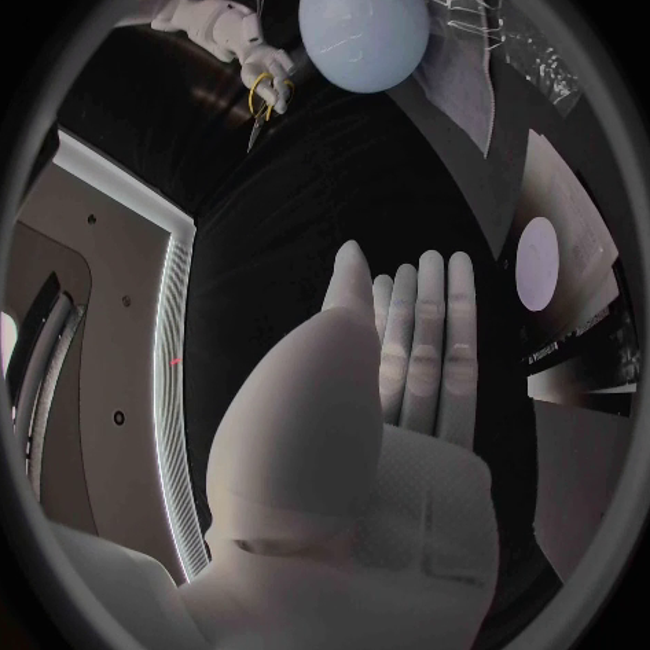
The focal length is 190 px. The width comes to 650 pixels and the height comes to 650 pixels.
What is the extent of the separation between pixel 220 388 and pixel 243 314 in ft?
1.154

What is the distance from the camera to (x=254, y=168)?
1114mm

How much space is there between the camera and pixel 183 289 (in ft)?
3.933

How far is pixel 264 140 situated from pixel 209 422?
4.907 ft

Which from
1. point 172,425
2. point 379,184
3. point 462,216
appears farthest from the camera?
point 172,425

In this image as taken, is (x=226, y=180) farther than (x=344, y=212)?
Yes

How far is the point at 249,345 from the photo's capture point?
852mm

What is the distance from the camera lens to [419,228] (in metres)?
0.594

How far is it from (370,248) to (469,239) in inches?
14.11

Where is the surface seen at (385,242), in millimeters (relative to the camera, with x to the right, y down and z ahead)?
(223, -245, 646)

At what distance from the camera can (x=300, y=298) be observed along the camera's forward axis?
763 mm

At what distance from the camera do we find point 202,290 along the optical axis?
113.0cm

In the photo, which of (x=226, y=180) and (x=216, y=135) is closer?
(x=216, y=135)

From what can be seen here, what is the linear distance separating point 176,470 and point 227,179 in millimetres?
1690

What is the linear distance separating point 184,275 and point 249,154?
2.899 feet

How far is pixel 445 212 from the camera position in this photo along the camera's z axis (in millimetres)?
554

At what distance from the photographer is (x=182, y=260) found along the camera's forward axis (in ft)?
3.986

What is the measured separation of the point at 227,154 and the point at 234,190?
224 millimetres

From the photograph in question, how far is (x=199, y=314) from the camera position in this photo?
43.29 inches

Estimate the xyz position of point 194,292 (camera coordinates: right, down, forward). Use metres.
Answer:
(-0.964, -0.196, 1.184)

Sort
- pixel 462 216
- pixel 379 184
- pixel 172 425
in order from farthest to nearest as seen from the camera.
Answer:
pixel 172 425
pixel 379 184
pixel 462 216

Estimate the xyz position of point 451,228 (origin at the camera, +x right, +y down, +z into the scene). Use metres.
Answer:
(0.445, -0.273, 0.539)

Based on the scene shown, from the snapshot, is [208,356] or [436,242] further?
[208,356]
